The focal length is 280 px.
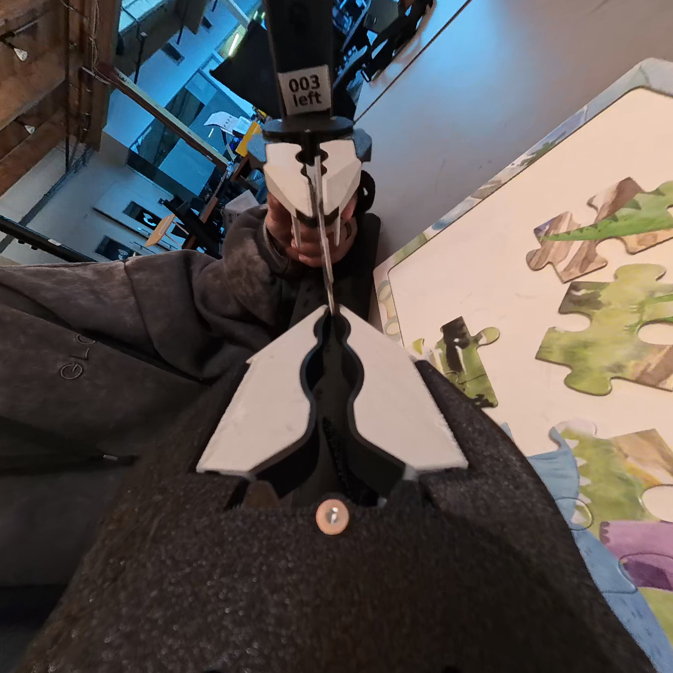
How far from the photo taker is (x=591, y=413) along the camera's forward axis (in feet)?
0.39

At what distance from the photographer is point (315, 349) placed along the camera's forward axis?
0.10 meters

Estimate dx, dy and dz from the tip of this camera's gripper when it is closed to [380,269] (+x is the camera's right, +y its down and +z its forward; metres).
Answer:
(0.044, -0.051, 0.127)

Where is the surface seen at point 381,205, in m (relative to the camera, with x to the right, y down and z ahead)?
(0.054, -0.157, 0.338)

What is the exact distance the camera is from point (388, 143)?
0.40m

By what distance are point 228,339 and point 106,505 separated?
8.55 inches

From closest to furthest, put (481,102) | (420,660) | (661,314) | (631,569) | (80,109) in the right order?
1. (420,660)
2. (631,569)
3. (661,314)
4. (481,102)
5. (80,109)

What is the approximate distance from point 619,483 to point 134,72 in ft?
24.36

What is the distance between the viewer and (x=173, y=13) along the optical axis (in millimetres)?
4791

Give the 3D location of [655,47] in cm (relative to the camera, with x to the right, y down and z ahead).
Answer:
(19.2, -17.4, 17.0)

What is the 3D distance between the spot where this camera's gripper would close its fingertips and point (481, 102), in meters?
0.29

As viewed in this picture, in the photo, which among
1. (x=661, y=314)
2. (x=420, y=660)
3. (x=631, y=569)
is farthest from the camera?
(x=661, y=314)

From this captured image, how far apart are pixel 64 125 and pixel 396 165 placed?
721.2cm

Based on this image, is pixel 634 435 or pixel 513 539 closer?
pixel 513 539

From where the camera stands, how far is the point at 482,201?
0.22 meters

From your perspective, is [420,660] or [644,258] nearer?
[420,660]

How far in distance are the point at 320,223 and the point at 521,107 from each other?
0.735 feet

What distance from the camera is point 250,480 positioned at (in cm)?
6.2

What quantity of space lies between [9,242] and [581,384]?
6327mm

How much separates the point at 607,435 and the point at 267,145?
0.25 m

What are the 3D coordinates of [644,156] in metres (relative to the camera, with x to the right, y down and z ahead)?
(0.162, -0.095, 0.149)

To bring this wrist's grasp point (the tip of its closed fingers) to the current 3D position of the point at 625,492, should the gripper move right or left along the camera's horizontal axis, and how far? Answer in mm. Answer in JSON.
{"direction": "right", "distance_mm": 107}

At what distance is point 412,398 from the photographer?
0.08 meters

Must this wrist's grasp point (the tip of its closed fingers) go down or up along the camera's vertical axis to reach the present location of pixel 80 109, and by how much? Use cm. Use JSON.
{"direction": "up", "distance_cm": 372.4}

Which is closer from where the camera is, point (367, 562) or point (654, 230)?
point (367, 562)

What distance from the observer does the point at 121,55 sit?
4.50 meters

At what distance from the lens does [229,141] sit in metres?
3.88
